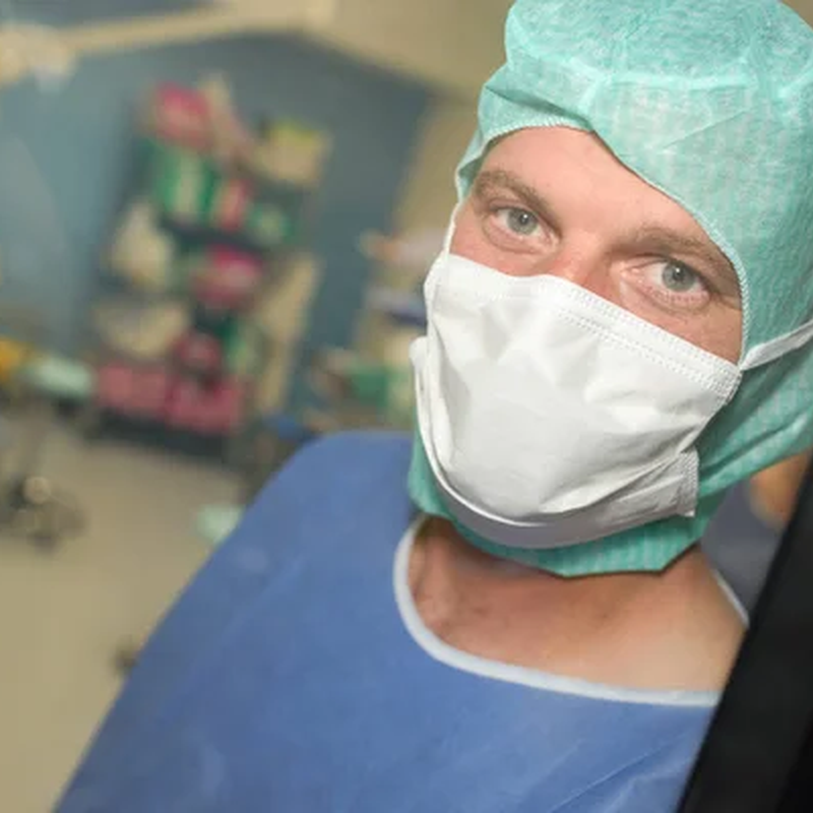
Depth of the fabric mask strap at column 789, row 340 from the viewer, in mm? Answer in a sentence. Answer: Looking through the camera, the fabric mask strap at column 789, row 340 is about 896 mm away.
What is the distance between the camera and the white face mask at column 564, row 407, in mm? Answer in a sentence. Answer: By my estimate, the white face mask at column 564, row 407 is 868 mm from the camera.
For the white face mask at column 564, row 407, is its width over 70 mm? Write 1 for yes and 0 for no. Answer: 1
